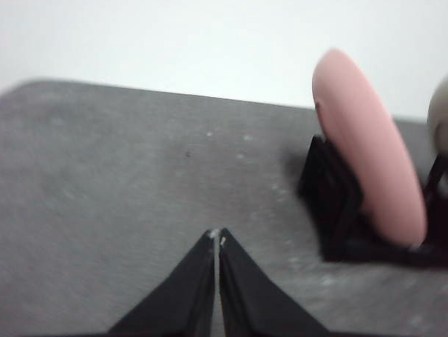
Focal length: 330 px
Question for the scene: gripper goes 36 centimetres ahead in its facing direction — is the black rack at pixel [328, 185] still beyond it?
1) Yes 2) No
2
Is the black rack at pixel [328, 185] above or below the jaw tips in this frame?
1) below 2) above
2
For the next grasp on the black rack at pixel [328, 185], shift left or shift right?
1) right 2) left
1
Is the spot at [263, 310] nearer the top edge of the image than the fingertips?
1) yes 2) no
2
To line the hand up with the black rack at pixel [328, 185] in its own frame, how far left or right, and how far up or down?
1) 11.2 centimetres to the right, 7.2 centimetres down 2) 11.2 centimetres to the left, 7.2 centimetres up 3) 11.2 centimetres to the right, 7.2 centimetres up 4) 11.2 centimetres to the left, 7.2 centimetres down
1
